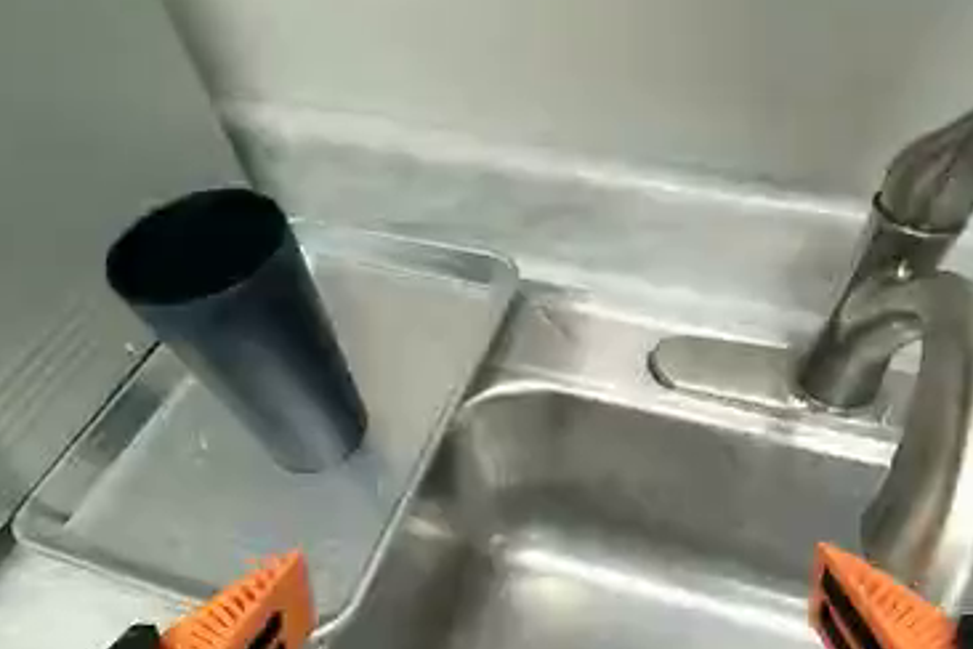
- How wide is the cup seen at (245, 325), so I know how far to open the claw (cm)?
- 8.1 cm.
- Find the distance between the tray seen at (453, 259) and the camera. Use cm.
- 52.8 cm.
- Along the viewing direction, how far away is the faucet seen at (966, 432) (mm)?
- 204 mm.
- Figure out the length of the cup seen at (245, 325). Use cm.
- 17.6 cm.
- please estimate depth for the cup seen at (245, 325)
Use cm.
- 31.4 cm.
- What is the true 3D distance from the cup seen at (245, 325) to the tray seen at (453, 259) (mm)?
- 241 mm.
